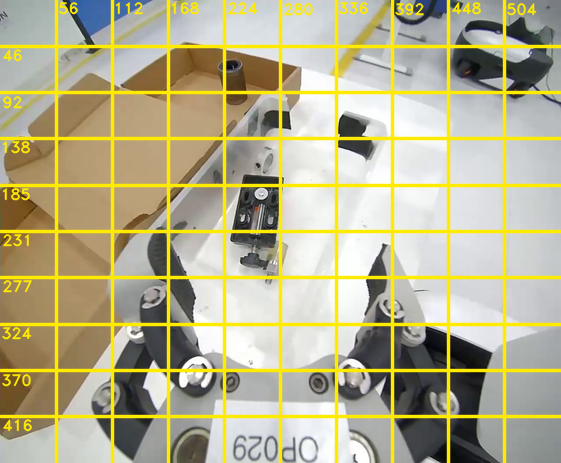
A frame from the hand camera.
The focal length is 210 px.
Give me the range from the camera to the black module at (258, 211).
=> 29.7 cm
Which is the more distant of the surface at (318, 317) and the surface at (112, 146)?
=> the surface at (112, 146)
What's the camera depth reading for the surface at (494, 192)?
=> 111.6 cm
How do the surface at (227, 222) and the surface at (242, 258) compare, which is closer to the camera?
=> the surface at (242, 258)
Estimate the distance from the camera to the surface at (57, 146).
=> 36.0 cm
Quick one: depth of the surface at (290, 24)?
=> 204.3 cm
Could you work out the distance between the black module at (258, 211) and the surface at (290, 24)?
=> 278.2 cm
